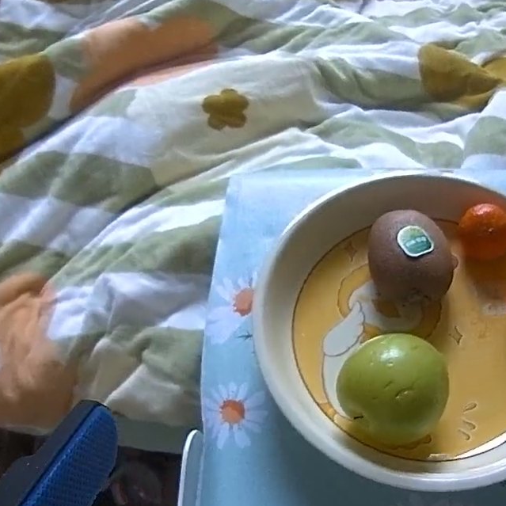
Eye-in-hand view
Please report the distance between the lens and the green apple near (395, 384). approx. 20.9 centimetres
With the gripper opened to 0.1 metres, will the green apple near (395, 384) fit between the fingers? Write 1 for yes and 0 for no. 1
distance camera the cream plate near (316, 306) approx. 29.0 centimetres
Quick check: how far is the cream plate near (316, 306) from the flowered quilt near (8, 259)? approx. 48.5 centimetres
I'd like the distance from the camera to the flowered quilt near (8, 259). approx. 54.7 centimetres
